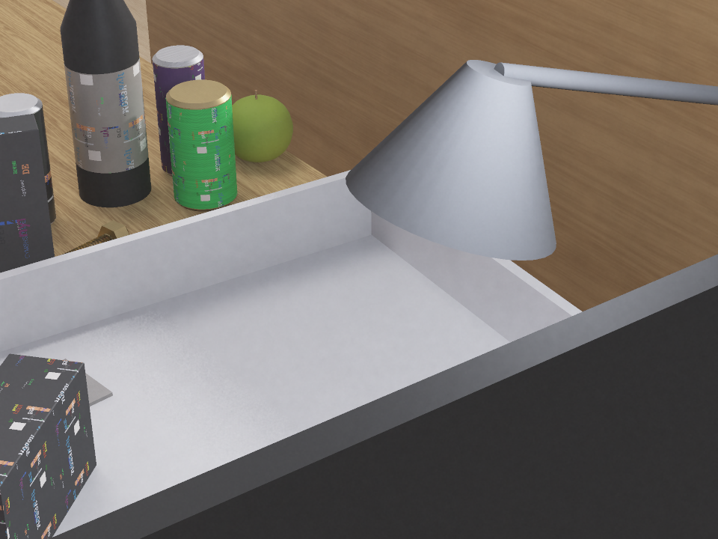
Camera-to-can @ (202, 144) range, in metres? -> 1.69 m.
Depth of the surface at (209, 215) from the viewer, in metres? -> 1.57 m.
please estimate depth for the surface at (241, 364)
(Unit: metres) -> 1.48 m.
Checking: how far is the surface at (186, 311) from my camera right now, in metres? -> 1.56 m.
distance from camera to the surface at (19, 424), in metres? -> 1.23 m.
